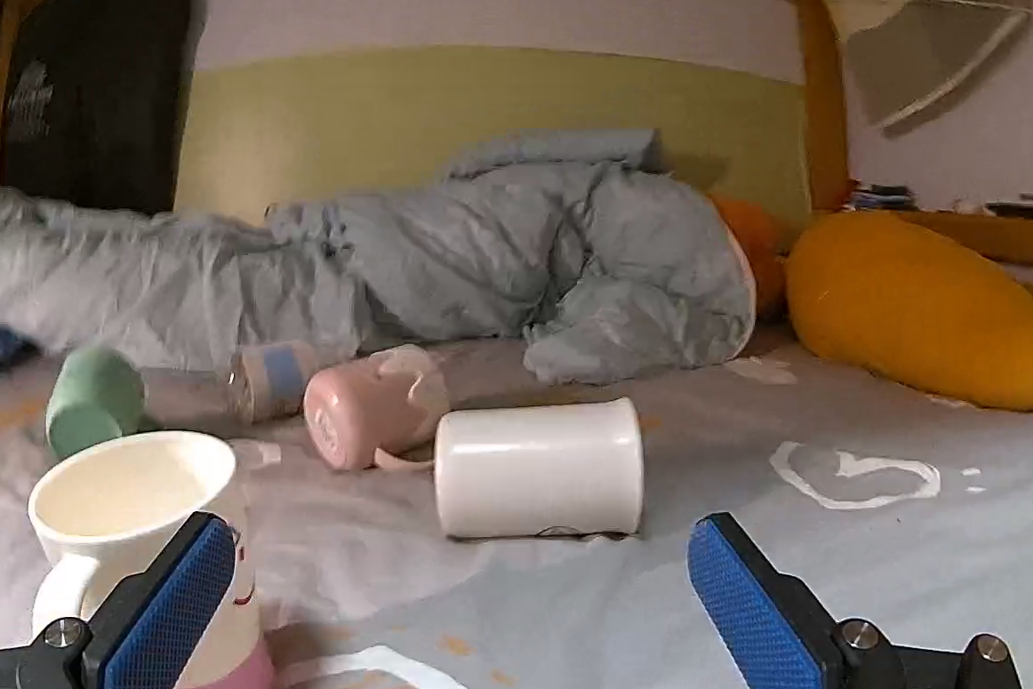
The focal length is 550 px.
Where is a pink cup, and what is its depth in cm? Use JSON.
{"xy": [364, 412], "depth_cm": 38.8}
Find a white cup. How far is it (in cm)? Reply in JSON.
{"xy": [540, 466], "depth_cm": 28.3}
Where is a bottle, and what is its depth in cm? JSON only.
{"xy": [272, 380], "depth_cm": 50.9}
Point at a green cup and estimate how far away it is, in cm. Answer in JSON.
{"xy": [95, 404], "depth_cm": 35.8}
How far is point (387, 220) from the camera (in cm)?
75.1
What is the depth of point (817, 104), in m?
1.014
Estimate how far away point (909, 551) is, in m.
0.218
